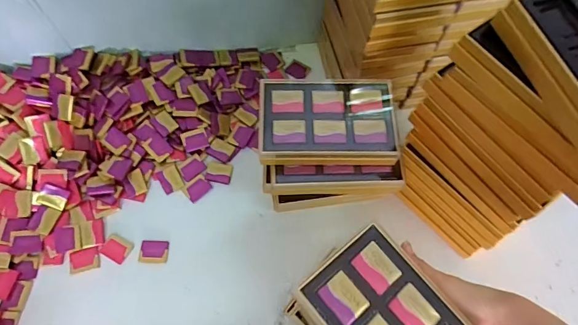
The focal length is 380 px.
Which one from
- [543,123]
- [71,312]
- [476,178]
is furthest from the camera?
[71,312]

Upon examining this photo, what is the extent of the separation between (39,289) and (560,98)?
66.2 cm

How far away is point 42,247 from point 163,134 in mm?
241

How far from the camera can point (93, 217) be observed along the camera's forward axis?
22.65 inches

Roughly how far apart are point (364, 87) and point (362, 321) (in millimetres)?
284

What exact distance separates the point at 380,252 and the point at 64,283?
45.8 cm

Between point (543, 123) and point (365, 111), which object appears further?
point (365, 111)

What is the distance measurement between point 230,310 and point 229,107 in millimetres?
327

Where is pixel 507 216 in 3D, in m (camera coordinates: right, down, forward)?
(0.246, 0.061, 0.424)

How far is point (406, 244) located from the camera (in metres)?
0.384

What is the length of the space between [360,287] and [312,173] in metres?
0.166

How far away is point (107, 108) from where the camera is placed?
59.7 centimetres

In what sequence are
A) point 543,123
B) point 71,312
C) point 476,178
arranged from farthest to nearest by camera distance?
point 71,312 > point 476,178 > point 543,123

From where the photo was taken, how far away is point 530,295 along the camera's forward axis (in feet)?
1.801

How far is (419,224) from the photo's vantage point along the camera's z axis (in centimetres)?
58.2

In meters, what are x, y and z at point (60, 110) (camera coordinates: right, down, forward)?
(-0.360, -0.082, 0.593)

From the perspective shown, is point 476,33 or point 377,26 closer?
point 476,33

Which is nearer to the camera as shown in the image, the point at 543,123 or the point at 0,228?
the point at 543,123

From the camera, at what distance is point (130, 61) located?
24.71 inches

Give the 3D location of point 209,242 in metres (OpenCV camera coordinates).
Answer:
(-0.120, 0.122, 0.571)

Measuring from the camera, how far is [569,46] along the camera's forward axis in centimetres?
29.2

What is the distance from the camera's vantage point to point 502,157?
0.380m

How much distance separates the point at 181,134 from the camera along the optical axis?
2.020ft
